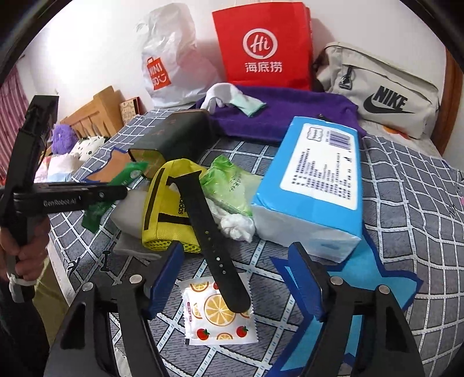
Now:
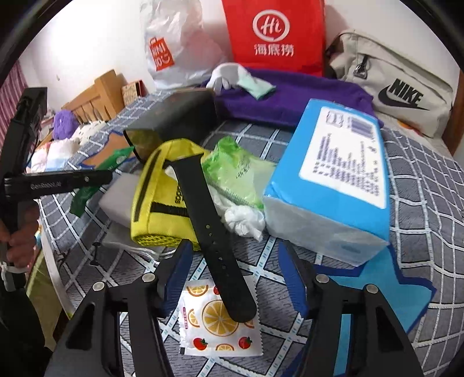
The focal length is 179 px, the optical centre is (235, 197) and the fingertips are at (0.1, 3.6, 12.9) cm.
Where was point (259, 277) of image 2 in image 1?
[251, 274]
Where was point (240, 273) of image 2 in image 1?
[235, 270]
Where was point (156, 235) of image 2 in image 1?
[163, 241]
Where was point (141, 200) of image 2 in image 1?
[150, 211]
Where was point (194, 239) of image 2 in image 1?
[196, 243]
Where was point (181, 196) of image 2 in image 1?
[184, 208]
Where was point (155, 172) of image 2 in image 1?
[160, 187]
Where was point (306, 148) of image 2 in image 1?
[287, 162]
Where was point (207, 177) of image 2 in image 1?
[205, 191]
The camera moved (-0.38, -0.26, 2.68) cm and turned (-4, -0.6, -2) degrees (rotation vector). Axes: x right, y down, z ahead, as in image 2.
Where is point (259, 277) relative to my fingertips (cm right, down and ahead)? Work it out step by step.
In image 1: (251, 274)
Lens distortion: small
Without the rotation = (251, 274) rotated by (4, 0.6, 2) degrees = (250, 260)
Shift in y = 260 - 277 = -17 px
Pixels from centre = 260 - 197 = 63 px
Depth = (focal length * move down - pixels from centre * move ahead) / shift = (179 * (-0.26) - 63 * 2.68) / (-17) = (-46.54 - 168.84) / (-17) = -215.38 / (-17) = 12.7 cm
Right of the camera ~ 1.8 cm
Down from the camera ~ 6.2 cm
From the fingertips = (right, down, depth) - fingertips = (1.8, 6.2, 12.7) - (0.1, 3.6, 12.9) = (1.7, 2.6, -0.2) cm
Is that point where the fingertips would close? no
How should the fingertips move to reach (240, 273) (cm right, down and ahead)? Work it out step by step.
In image 1: (235, 270)
Lens distortion: small
Without the rotation = (235, 270) rotated by (4, 0.6, 2) degrees = (235, 256)
Shift in y = 256 - 273 = -17 px
Pixels from centre = 256 - 197 = 59 px
Depth = (focal length * move down - pixels from centre * move ahead) / shift = (179 * (-0.26) - 59 * 2.68) / (-17) = (-46.54 - 158.12) / (-17) = -204.66 / (-17) = 12.0 cm
Right of the camera ~ 0.4 cm
Down from the camera ~ 5.4 cm
From the fingertips = (right, down, depth) - fingertips = (0.4, 5.4, 12.0) - (0.1, 3.6, 12.9) = (0.3, 1.8, -0.9) cm
Is that point where the fingertips would close? maybe
